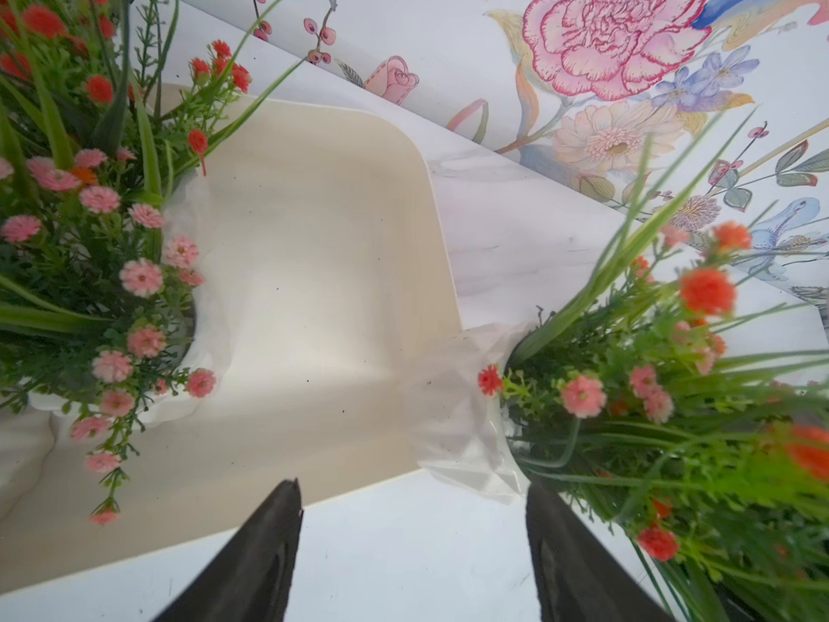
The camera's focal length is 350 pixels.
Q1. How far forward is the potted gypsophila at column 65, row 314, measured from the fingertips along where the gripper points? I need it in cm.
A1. 4.7cm

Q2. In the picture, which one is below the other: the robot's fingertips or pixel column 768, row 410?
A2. the robot's fingertips

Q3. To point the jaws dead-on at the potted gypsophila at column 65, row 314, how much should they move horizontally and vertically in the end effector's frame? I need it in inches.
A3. left 4.9in / up 1.1in

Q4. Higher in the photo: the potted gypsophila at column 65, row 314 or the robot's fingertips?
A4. the potted gypsophila at column 65, row 314

